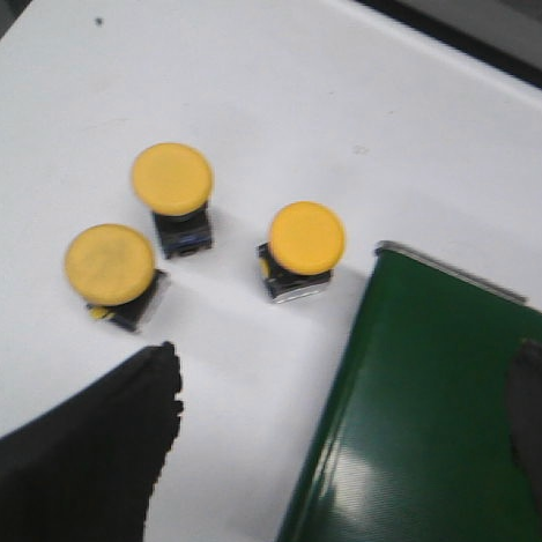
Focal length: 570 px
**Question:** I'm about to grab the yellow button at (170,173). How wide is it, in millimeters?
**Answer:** 37 millimeters

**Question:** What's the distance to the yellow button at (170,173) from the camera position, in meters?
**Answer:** 0.275 meters

